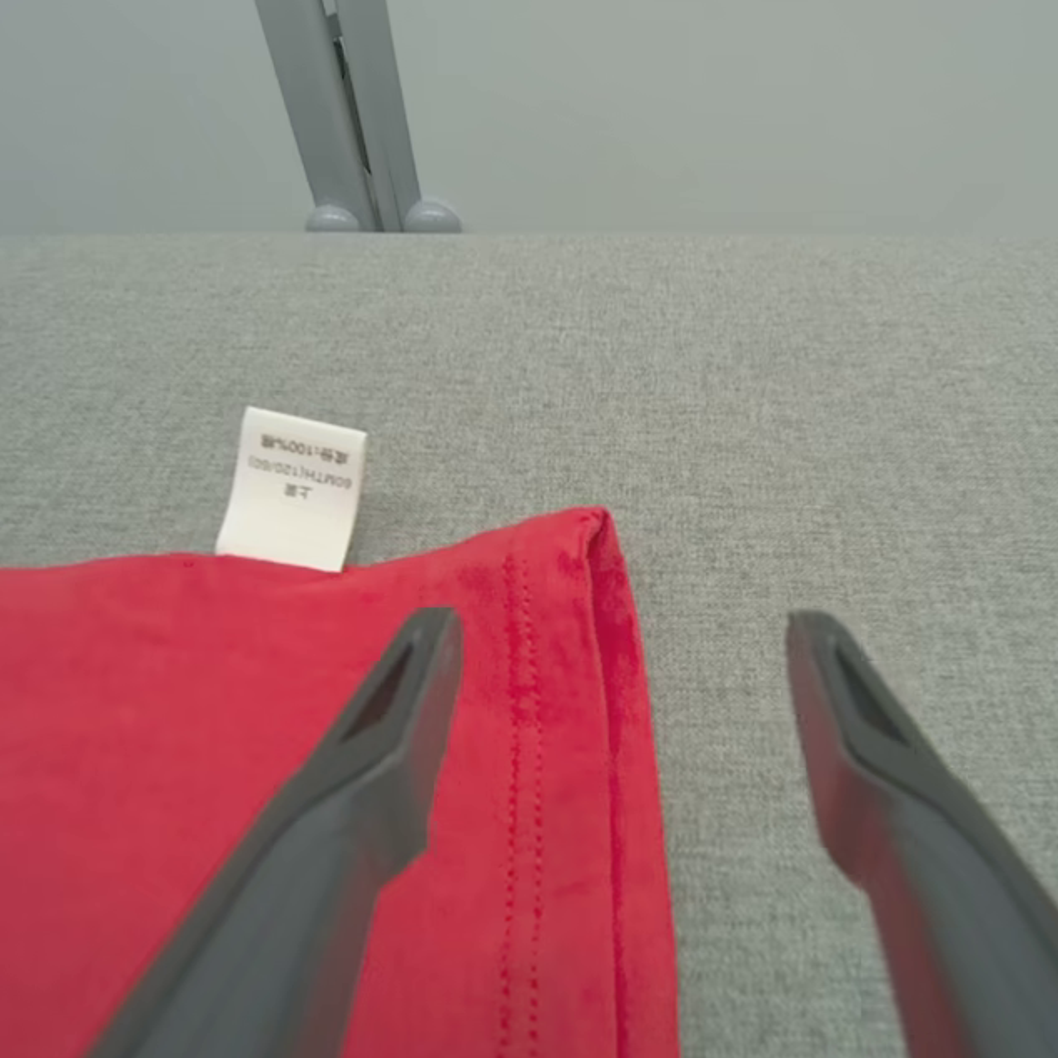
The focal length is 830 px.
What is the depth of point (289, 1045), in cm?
6.1
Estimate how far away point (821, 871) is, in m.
0.14
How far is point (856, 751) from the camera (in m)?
0.08
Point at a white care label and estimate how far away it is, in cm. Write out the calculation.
Position in the image: (301, 456)
Edges: (279, 561), (309, 420)
Apparent span = √((309 − 279)² + (561 − 420)²) = 144 px
True span ≈ 3.0 cm
Distance from the camera = focal length × true span ÷ apparent span = 830 × 3.0 ÷ 144 = 17.3 cm
